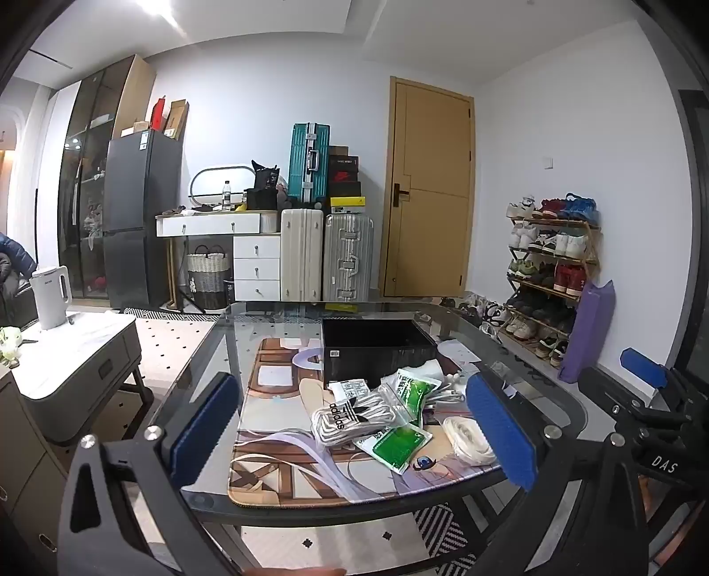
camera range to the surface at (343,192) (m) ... 1.87
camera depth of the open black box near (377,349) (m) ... 0.37
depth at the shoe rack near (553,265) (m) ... 1.36
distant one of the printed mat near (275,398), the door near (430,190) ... door
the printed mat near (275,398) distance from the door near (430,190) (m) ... 2.38
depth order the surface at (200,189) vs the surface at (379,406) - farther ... surface at (200,189)
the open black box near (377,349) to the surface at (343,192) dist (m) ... 1.71
